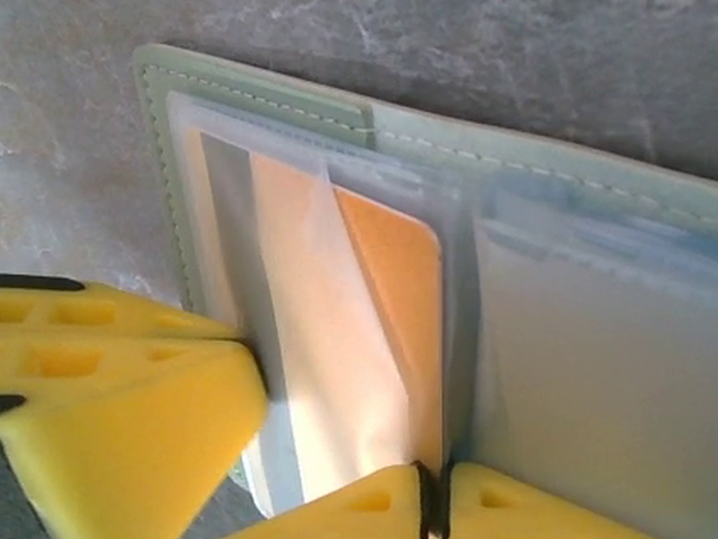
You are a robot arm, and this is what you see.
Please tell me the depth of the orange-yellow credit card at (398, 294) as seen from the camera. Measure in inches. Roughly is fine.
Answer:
Roughly 4 in
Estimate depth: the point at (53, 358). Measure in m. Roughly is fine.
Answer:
Roughly 0.10 m
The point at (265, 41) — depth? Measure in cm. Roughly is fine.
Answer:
Roughly 9 cm
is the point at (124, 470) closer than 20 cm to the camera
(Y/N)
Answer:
Y
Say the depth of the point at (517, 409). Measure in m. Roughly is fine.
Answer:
Roughly 0.08 m
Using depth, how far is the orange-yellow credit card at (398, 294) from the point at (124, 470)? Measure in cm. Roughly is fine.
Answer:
Roughly 4 cm
